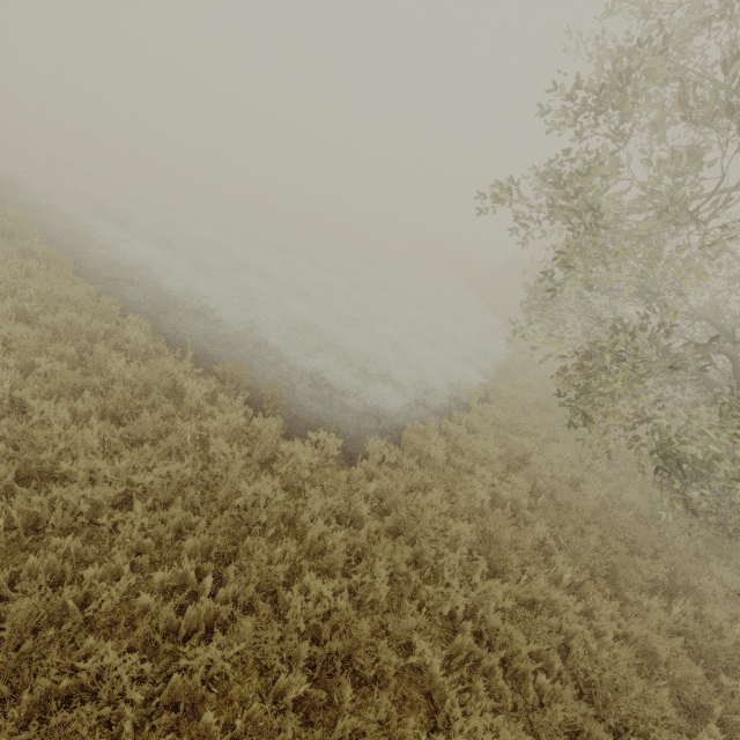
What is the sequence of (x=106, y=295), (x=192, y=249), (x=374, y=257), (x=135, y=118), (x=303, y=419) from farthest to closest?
1. (x=135, y=118)
2. (x=374, y=257)
3. (x=192, y=249)
4. (x=106, y=295)
5. (x=303, y=419)

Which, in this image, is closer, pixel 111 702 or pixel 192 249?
pixel 111 702

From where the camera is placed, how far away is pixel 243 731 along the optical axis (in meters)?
2.97

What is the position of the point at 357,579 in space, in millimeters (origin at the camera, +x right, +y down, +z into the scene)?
(-146, 2526, 4453)

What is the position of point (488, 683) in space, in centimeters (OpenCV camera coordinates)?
(134, 354, 417)

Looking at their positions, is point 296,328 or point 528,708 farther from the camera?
point 296,328

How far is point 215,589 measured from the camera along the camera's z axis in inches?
157

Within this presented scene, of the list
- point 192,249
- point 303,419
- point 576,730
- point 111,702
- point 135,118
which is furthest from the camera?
point 135,118

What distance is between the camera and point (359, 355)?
11047mm

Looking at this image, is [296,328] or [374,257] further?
[374,257]

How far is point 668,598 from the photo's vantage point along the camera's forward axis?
21.3ft

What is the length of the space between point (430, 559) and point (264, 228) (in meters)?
22.7

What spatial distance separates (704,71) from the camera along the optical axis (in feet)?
22.2

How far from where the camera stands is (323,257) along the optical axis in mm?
22359

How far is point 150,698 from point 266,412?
4.20 m

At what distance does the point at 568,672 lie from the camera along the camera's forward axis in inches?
178

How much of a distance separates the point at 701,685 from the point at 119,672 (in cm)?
657

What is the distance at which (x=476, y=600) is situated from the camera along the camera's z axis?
466cm

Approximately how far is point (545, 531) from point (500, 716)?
3.42m

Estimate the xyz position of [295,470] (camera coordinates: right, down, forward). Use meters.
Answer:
(-1.11, 1.49, 5.52)

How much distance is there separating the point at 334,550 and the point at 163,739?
211 cm

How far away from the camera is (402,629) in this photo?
13.6 feet
